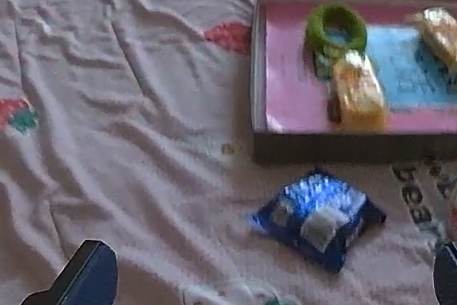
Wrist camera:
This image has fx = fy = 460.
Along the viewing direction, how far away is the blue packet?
Roughly 30.3 centimetres from the viewpoint.
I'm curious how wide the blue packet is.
I'd say 6.1 centimetres.
